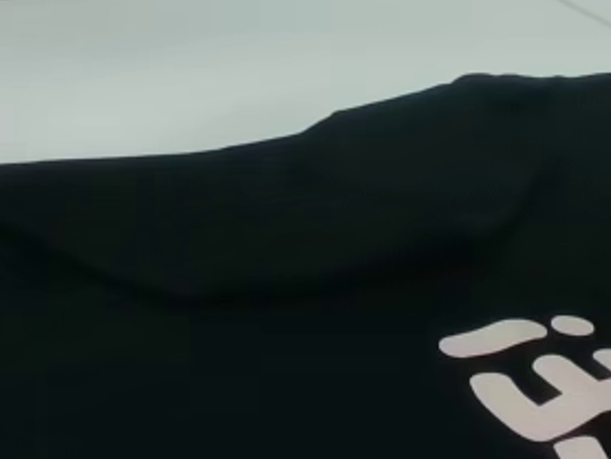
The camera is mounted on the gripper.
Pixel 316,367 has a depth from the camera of 408 mm.
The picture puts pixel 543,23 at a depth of 703 mm.
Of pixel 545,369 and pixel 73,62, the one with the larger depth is pixel 73,62.
